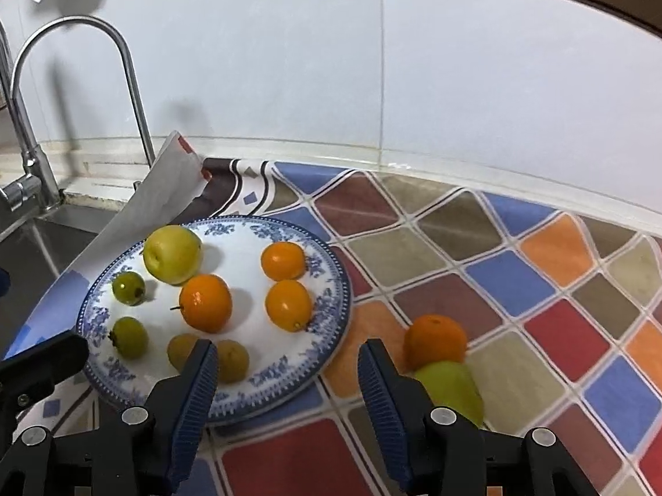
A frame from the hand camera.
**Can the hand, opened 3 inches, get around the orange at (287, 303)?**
yes

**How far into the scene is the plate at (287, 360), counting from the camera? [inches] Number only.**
8.6

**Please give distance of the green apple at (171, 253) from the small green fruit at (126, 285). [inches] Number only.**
1.9

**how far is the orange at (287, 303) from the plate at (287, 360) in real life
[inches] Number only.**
1.5

